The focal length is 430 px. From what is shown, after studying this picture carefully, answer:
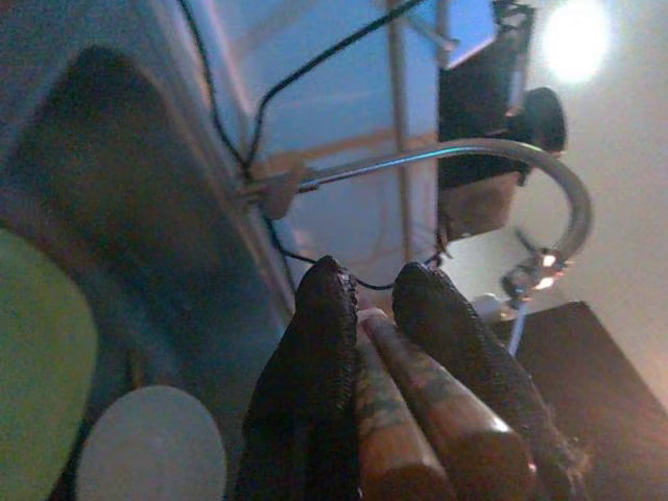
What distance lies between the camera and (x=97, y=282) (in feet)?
1.318

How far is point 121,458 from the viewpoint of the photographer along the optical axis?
385 mm

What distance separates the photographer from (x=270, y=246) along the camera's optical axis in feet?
1.734

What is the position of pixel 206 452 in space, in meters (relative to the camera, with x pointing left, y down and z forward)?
(0.143, 0.218, 0.449)

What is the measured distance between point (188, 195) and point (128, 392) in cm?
21.7

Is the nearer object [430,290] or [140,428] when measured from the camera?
[430,290]

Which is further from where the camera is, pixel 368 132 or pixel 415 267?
pixel 368 132

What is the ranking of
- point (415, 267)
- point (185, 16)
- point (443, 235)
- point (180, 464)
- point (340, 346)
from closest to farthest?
point (340, 346)
point (415, 267)
point (185, 16)
point (180, 464)
point (443, 235)

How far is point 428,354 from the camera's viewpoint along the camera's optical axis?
2.89 inches

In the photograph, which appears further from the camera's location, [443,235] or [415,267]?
[443,235]

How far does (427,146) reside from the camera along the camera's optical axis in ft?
1.543

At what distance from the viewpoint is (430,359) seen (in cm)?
6.8

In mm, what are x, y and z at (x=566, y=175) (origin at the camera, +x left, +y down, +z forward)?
(-221, -72, 408)

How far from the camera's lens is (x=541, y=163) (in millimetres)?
427

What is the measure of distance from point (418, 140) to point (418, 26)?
0.450ft

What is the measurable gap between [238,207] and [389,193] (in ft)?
0.695

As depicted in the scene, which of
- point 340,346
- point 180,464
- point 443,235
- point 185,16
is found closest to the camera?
point 340,346

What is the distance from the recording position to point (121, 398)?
0.403 m

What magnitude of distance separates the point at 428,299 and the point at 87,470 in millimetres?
412

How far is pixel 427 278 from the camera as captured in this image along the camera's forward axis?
0.277 feet

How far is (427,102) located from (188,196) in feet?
0.870

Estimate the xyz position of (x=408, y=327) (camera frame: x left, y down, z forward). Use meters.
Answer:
(-0.014, 0.015, 0.083)

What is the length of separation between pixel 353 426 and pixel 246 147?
1.362 feet
